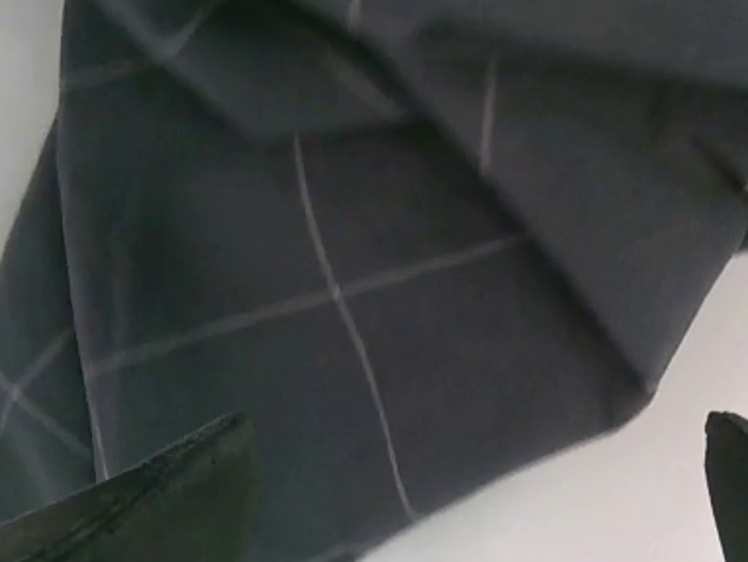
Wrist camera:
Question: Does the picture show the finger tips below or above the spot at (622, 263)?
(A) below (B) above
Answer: (A) below

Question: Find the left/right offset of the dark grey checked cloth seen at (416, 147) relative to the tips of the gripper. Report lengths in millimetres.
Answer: Left by 19mm

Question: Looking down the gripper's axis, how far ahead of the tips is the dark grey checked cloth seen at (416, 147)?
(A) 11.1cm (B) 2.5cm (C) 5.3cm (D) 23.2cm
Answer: (A) 11.1cm

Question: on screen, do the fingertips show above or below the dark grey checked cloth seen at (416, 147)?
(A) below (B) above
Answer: (A) below

